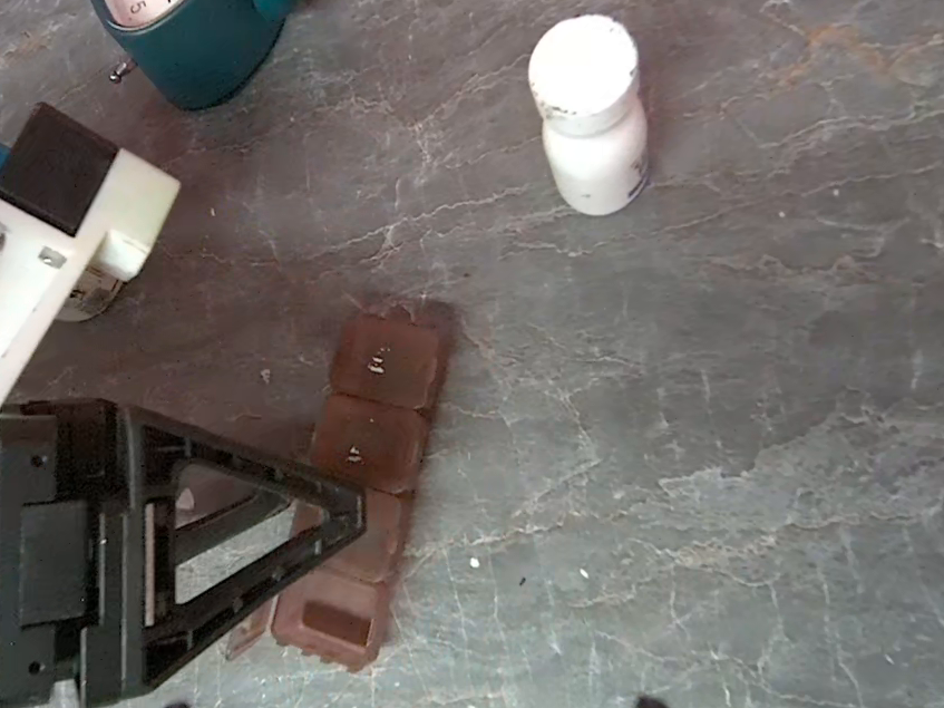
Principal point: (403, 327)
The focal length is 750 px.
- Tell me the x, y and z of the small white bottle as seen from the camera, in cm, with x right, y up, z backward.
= (5.4, 6.3, -22.0)
